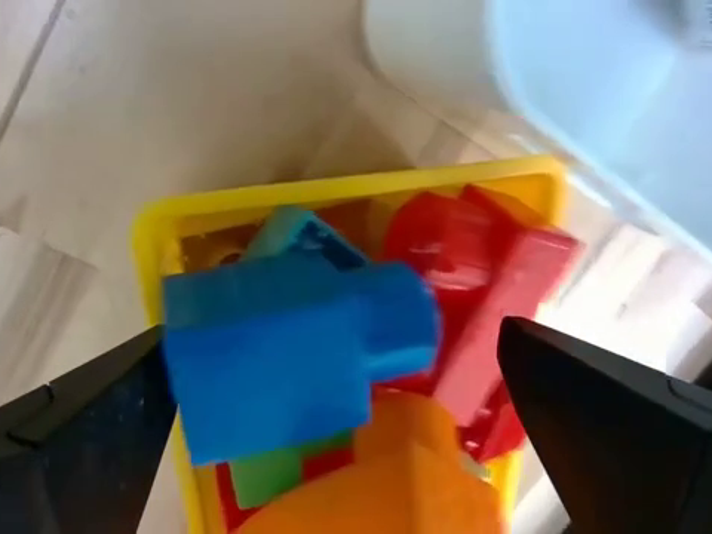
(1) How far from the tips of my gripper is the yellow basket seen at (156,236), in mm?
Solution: 50 mm.
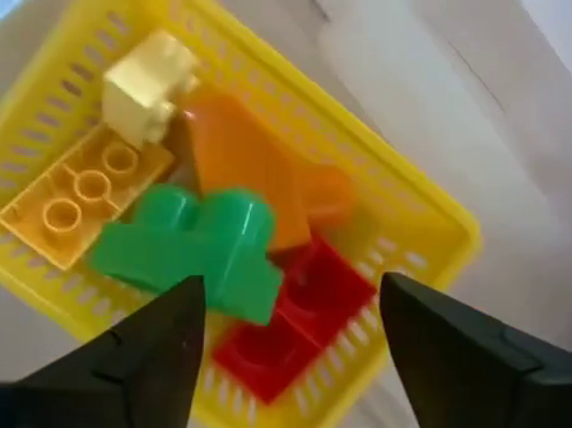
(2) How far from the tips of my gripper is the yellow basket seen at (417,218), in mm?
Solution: 73 mm.
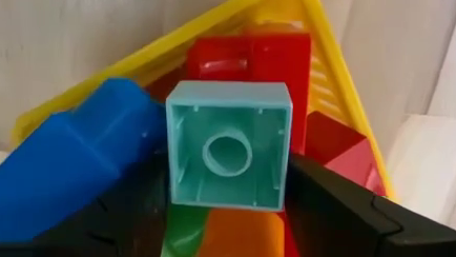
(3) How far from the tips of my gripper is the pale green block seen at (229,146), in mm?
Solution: 20 mm.
